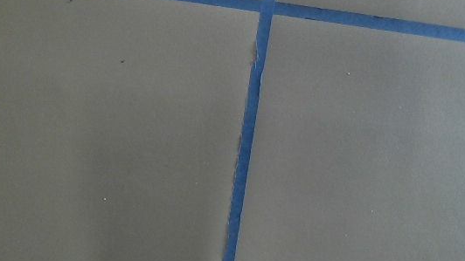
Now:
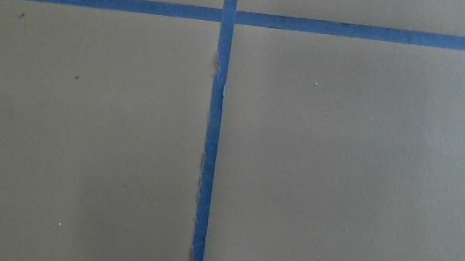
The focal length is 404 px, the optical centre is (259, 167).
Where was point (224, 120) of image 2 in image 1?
[260, 105]
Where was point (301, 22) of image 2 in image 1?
[336, 14]
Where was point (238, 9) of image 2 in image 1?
[276, 0]
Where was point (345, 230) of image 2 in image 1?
[371, 211]
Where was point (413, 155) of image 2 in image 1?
[437, 143]
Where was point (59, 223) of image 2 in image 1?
[105, 199]
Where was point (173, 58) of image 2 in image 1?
[214, 46]
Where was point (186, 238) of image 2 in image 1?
[223, 215]
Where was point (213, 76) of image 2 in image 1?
[252, 63]
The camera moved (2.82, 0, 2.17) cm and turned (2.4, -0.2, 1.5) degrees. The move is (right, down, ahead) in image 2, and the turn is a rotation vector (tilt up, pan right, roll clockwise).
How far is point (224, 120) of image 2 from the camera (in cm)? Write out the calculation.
In image 1: (260, 105)
Lens distortion: small
With the camera's turn undone = (260, 105) rotated by (-2.4, 0.2, -1.5) degrees = (260, 122)
Parallax in x = 260 - 224 = 36 px
Pixels from centre = 260 - 259 = 1 px
Depth = (focal length × move right - pixels from centre × move ahead) / parallax = (404 × 2.82 - 1 × 2.17) / 36 = (1139.28 - 2.17) / 36 = 1137.11 / 36 = 31.6 cm
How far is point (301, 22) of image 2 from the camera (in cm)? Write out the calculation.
In image 1: (336, 14)
Lens distortion: small
With the camera's turn undone = (336, 14) rotated by (-2.4, 0.2, -1.5) degrees = (333, 31)
Parallax in x = 333 - 301 = 32 px
Pixels from centre = 333 - 259 = 74 px
Depth = (focal length × move right - pixels from centre × move ahead) / parallax = (404 × 2.82 - 74 × 2.17) / 32 = (1139.28 - 160.58) / 32 = 978.7 / 32 = 30.6 cm
